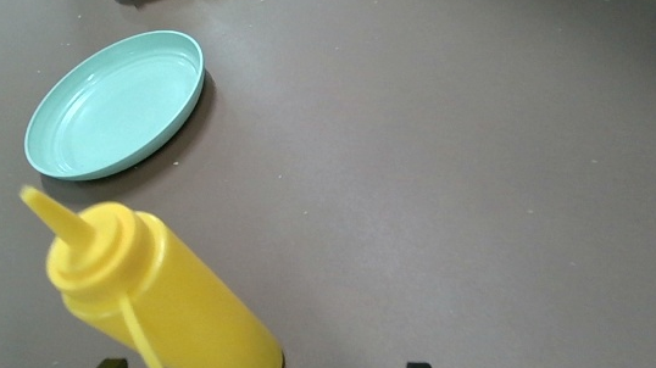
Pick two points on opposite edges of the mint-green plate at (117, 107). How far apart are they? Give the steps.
True size ≈ 19.2 cm
Opposite edges: (31, 162), (201, 54)
Size in pixels = sqrt((201 - 31)^2 + (162 - 54)^2) = 201 px
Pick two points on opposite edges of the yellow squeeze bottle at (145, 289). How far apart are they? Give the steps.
True size ≈ 4.6 cm
Opposite edges: (100, 329), (190, 251)
Size in pixels = sqrt((190 - 100)^2 + (329 - 251)^2) = 119 px
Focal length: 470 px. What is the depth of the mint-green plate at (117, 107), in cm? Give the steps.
Distance from the camera = focal length * true size / size in pixels = 470 * 19.2 / 201 = 44.9 cm
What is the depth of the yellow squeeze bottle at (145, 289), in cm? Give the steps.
Distance from the camera = focal length * true size / size in pixels = 470 * 4.6 / 119 = 18.2 cm
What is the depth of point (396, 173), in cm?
33.7
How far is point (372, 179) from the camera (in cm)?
34.0
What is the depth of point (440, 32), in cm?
41.0
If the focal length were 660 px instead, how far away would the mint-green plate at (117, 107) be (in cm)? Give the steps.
Distance from the camera = focal length * true size / size in pixels = 660 * 19.2 / 201 = 63.0 cm
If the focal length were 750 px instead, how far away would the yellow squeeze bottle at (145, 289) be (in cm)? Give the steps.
Distance from the camera = focal length * true size / size in pixels = 750 * 4.6 / 119 = 29.0 cm
